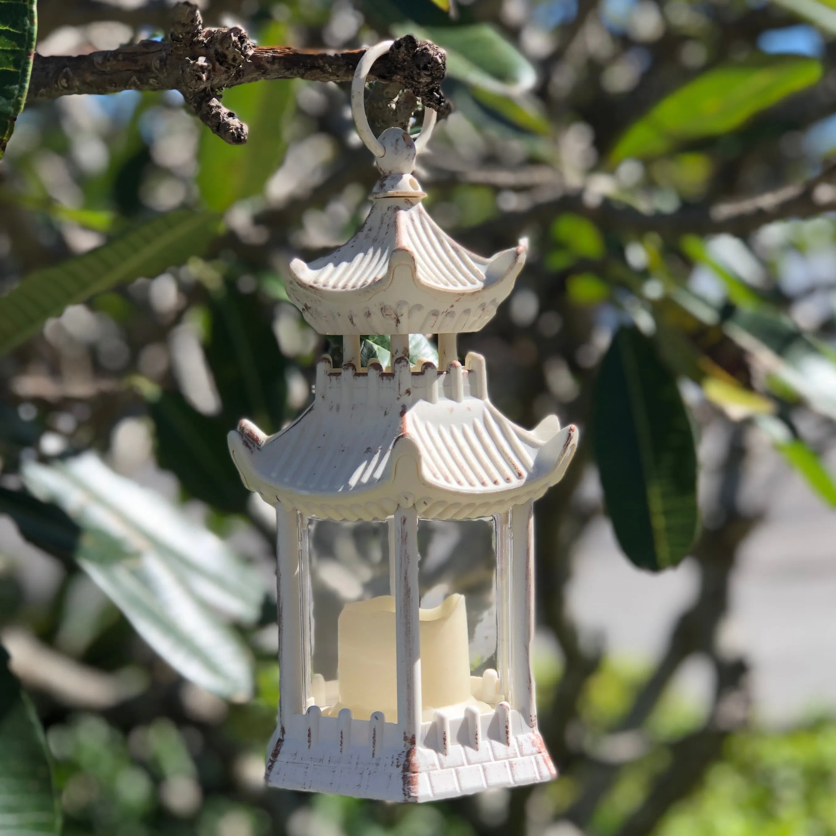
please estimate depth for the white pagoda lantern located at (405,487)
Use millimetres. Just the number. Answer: 399
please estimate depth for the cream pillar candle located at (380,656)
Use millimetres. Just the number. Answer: 434
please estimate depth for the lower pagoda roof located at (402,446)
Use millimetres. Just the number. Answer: 395
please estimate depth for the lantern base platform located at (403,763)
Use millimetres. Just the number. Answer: 408
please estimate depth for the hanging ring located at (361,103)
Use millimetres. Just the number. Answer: 418
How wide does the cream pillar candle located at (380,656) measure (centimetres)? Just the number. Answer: 3.2
